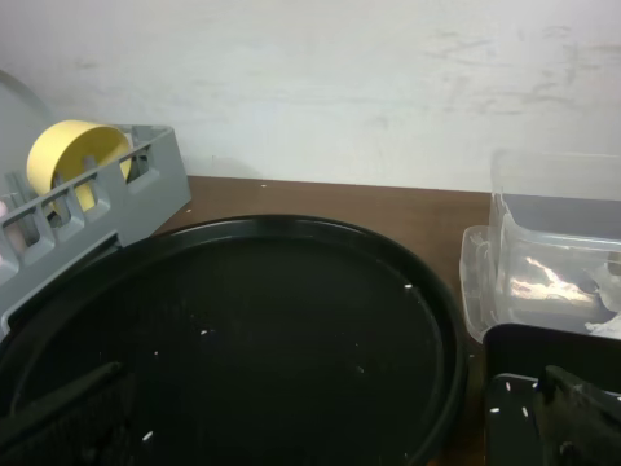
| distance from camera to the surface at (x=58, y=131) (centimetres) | 46.5 |
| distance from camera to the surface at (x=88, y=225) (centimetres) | 42.9 |
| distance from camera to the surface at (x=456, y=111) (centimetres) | 55.4 |
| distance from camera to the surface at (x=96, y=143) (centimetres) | 48.4 |
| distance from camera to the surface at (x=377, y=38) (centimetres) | 53.5 |
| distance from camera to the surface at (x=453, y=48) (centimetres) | 51.9 |
